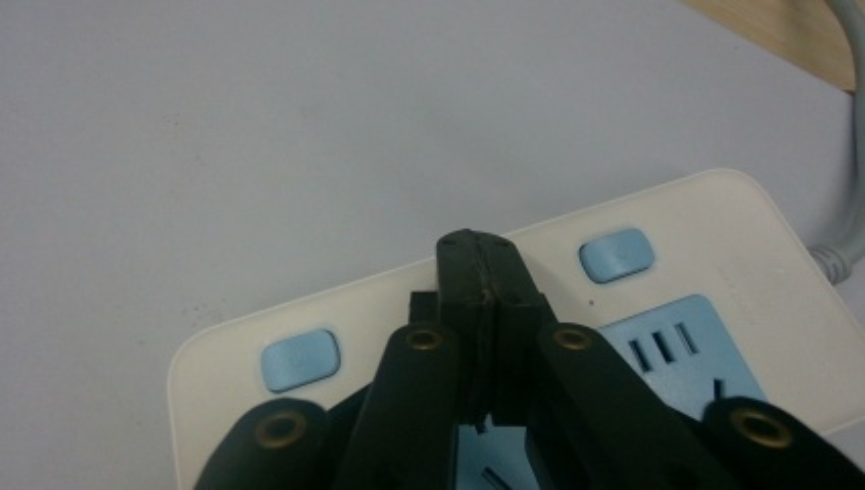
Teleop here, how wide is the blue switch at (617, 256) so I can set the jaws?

0.011 metres.

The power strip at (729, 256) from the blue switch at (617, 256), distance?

0.030 metres.

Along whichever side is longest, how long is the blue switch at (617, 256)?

0.018 metres.

